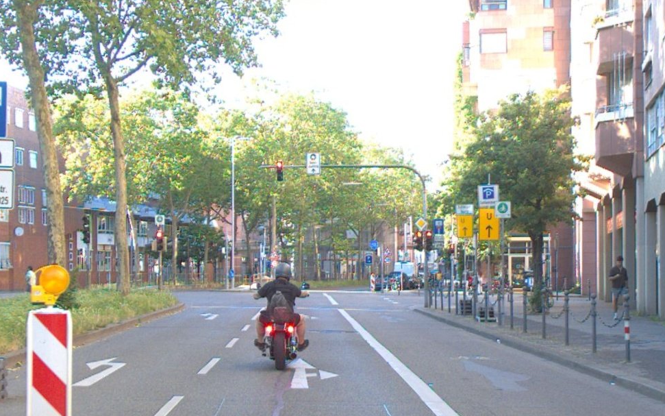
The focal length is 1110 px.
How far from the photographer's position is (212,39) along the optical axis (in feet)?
117

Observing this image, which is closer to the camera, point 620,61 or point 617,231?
point 620,61

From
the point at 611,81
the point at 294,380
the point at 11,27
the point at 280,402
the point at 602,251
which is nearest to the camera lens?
the point at 280,402

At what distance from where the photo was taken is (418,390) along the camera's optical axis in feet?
48.6

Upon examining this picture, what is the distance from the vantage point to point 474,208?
122ft

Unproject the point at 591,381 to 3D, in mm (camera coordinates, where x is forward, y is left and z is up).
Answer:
(16592, -3939, -2503)

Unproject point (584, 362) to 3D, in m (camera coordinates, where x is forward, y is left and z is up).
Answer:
(18.43, -4.25, -2.48)

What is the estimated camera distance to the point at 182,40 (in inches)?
1523

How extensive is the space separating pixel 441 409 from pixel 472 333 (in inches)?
663

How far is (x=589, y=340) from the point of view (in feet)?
77.5

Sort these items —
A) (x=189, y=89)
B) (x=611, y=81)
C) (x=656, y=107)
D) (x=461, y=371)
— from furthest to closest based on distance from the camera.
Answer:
(x=189, y=89) > (x=611, y=81) > (x=656, y=107) > (x=461, y=371)

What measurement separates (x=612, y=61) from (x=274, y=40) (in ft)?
40.9

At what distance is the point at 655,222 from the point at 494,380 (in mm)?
19607

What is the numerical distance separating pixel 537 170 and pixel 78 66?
16.4 m

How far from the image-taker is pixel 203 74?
40179mm

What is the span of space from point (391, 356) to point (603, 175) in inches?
1049

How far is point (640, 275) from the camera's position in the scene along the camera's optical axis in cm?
3490

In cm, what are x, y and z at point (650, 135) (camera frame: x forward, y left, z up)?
(3452, -996, 217)

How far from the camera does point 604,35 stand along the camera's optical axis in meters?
36.7

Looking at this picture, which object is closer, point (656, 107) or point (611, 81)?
point (656, 107)

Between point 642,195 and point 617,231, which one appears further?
point 617,231

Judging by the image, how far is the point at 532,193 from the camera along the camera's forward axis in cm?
3588

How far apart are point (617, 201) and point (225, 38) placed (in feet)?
56.3
